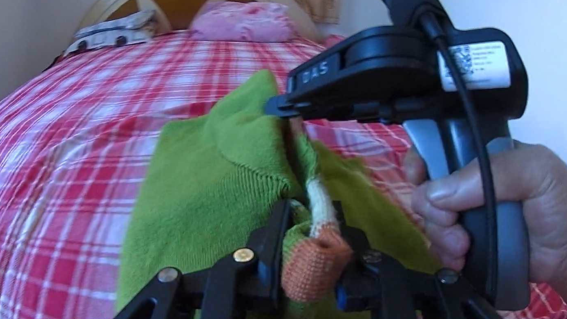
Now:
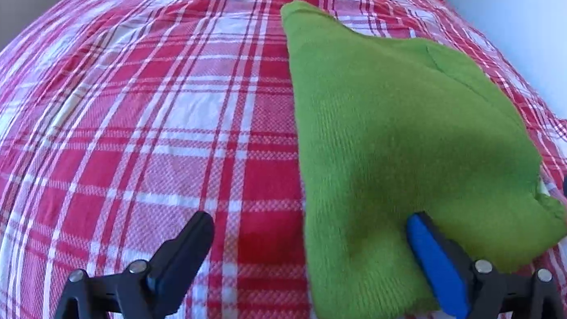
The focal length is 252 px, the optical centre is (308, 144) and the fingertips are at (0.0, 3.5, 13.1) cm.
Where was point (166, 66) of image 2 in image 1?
[104, 189]
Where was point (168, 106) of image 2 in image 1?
[107, 225]
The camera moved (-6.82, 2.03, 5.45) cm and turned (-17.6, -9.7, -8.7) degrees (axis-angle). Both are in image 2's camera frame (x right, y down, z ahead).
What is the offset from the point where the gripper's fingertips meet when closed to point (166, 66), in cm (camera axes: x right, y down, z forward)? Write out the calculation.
In image 1: (104, 189)
Lens distortion: too large to triangulate
Estimated depth ~ 22.1 cm
Right of the camera ~ -14.7 cm
Down from the camera ~ -8.0 cm
From the fingertips = (right, down, depth) - fingertips = (-14.7, -8.0, 22.1) - (0.0, 3.5, 13.1) = (-14.7, -11.5, 9.0) cm
If I closed now, would that point be between the fingertips? no
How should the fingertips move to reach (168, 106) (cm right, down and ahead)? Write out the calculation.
In image 1: (107, 225)
Lens distortion: too large to triangulate
Estimated depth ~ 18.6 cm
Right of the camera ~ -11.7 cm
Down from the camera ~ -3.3 cm
From the fingertips = (right, down, depth) - fingertips = (-11.7, -3.3, 18.6) - (0.0, 3.5, 13.1) = (-11.7, -6.8, 5.5) cm
If I closed now, would that point be between the fingertips? no
